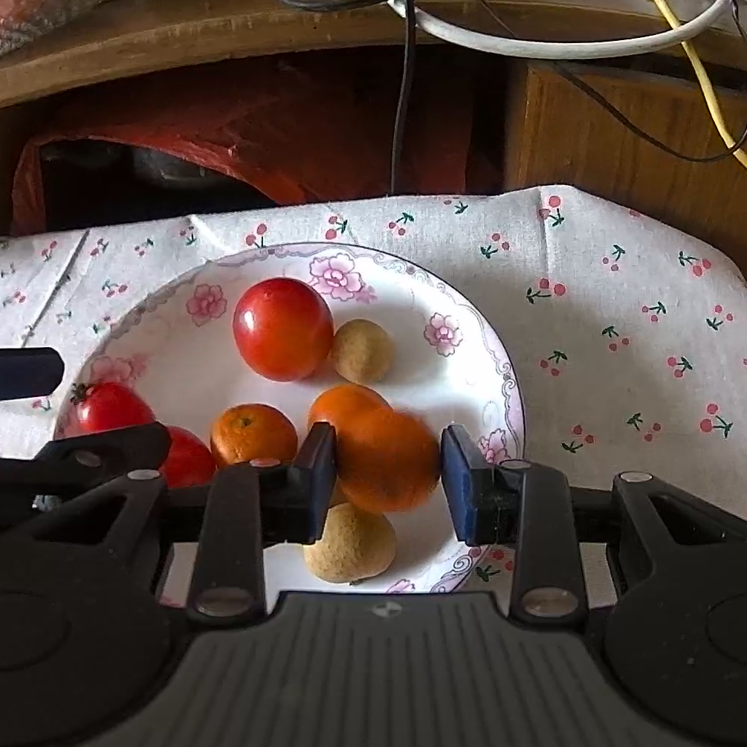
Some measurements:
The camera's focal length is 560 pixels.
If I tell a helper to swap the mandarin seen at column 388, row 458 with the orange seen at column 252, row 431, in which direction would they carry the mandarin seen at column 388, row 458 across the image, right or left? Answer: Left.
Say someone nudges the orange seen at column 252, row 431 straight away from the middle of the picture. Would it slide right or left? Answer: Left.
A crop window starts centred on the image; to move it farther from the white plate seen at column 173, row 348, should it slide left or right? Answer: Right.
